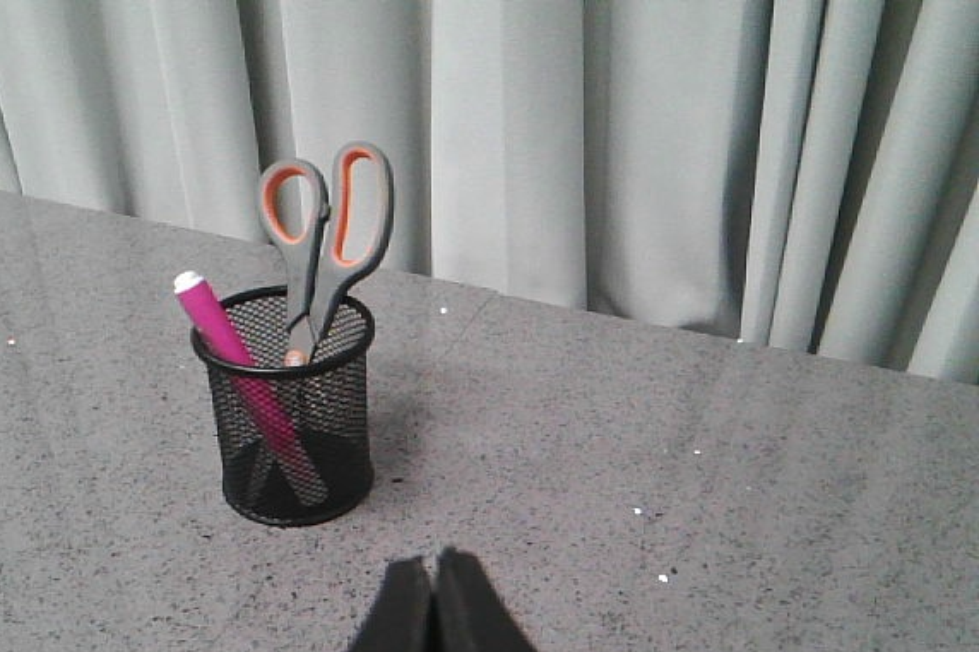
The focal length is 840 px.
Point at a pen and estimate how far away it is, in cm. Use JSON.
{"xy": [194, 291], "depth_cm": 39.2}
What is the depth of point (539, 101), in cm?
58.3
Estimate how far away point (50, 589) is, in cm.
39.2
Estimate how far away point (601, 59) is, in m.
0.587
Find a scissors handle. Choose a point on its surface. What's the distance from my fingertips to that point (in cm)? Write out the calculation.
Where the fingertips would meet: pixel (442, 620), depth ≈ 11.7 cm
Scissors handle: pixel (300, 248), depth ≈ 42.8 cm
Forward = object depth − fingertip depth = 42.8 − 11.7 = 31.1 cm
Right of the fingertips ≈ -7.1 cm
Down from the fingertips ≈ -10.5 cm
Total distance = √(forward² + right² + down²) = √(31.1² + (-7.1)² + (-10.5)²) = 33.6 cm
